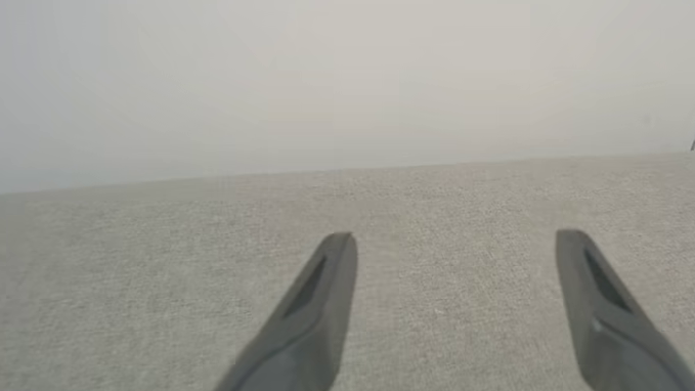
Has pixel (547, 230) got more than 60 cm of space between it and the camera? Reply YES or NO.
NO
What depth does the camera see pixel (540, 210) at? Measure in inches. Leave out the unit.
12.5
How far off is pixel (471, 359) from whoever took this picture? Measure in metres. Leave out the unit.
0.228
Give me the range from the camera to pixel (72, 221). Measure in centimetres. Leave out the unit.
37.0
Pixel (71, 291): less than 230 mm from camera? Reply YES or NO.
NO
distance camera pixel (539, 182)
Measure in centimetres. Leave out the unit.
34.6
